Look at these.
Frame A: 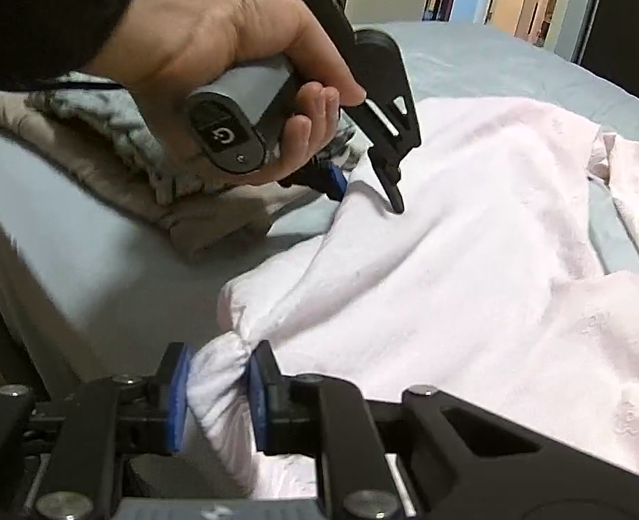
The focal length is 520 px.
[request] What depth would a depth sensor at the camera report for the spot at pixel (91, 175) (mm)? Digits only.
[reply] 420
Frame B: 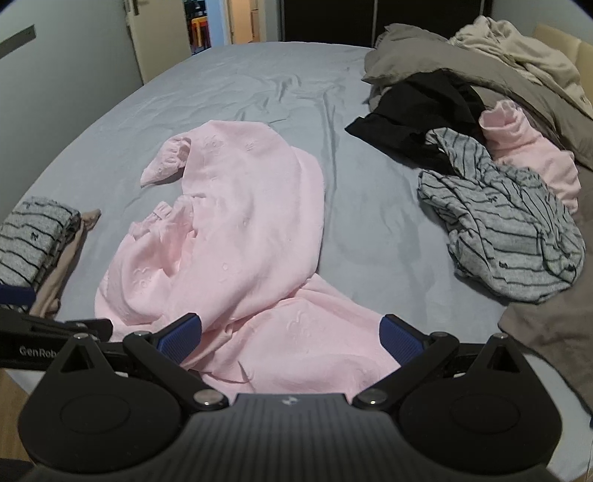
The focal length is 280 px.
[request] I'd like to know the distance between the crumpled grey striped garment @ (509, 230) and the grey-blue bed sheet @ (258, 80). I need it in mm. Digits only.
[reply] 816
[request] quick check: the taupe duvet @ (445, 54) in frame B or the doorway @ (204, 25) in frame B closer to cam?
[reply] taupe duvet
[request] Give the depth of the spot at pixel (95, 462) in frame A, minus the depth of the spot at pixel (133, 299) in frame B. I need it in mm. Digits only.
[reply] -170
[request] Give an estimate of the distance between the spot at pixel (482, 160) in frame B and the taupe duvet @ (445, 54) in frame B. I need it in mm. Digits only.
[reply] 351
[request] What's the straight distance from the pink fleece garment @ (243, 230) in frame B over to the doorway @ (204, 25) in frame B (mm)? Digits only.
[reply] 4034
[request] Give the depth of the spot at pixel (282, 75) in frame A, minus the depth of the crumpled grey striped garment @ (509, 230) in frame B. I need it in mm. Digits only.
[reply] -91
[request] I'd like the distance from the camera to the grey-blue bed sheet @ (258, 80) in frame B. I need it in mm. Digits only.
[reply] 798
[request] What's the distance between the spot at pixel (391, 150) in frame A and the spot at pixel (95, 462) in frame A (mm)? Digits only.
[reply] 319
